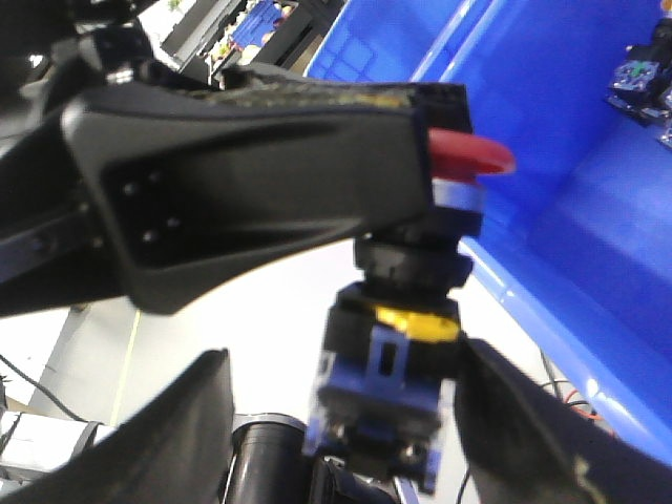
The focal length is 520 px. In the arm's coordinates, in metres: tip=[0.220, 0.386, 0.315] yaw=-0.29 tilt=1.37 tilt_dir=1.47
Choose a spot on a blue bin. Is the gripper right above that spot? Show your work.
Blue bin: pixel (572, 249)
Going straight down, the gripper lands at: (346, 381)
Offset right in the image ≈ 0.024 m
Offset up in the image ≈ 0.279 m
Image right, in the arm's axes = (cos(yaw), sin(yaw)) = (cos(-0.29), sin(-0.29)) = (0.958, -0.286)
Image up, in the arm's axes = (-sin(yaw), cos(yaw)) = (0.286, 0.958)
Move = offset right * image right + offset up * image up = 0.024 * (0.958, -0.286) + 0.279 * (0.286, 0.958) = (0.103, 0.260) m
Goal = tip + move = (0.220, 0.386) + (0.103, 0.260) = (0.323, 0.646) m
Distance to move = sqrt(0.103^2 + 0.260^2) = 0.280 m
Lined up (within 0.02 m)? 0.280 >= 0.02, so no
